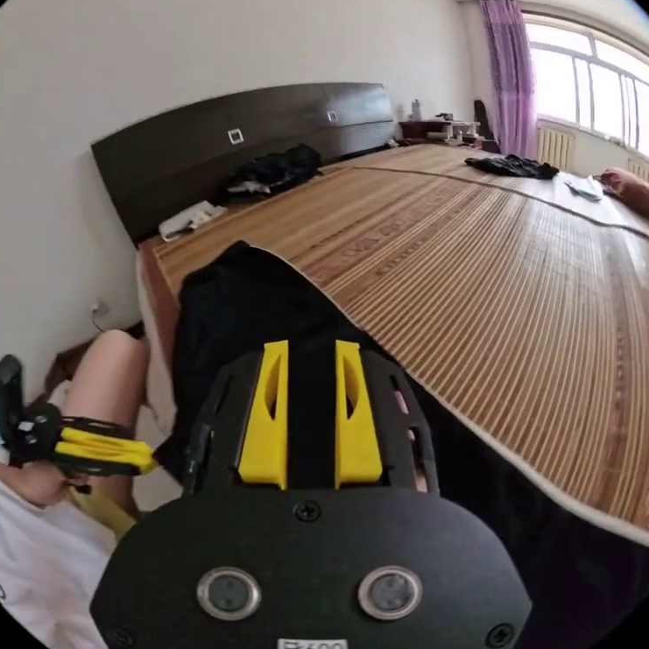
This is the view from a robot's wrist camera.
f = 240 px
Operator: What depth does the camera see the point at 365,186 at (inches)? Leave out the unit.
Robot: 34.2
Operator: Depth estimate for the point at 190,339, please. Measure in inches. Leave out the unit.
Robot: 14.9
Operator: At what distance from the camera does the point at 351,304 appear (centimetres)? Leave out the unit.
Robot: 41.0
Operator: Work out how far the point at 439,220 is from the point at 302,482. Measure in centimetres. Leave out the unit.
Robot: 65.0
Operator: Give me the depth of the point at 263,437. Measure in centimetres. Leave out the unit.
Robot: 6.8
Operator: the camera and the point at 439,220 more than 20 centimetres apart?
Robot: Yes.
